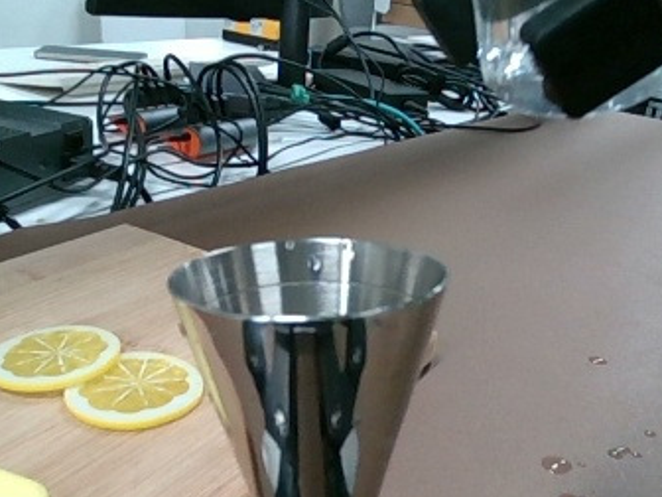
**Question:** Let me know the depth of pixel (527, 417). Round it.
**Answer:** Pixel (527, 417) is at a depth of 15 inches.

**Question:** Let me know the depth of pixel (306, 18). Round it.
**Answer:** Pixel (306, 18) is at a depth of 42 inches.

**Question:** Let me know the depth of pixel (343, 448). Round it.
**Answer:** Pixel (343, 448) is at a depth of 5 inches.

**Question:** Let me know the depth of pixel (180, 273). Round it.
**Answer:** Pixel (180, 273) is at a depth of 5 inches.

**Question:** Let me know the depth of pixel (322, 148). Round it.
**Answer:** Pixel (322, 148) is at a depth of 35 inches.

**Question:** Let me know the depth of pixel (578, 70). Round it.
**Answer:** Pixel (578, 70) is at a depth of 7 inches.

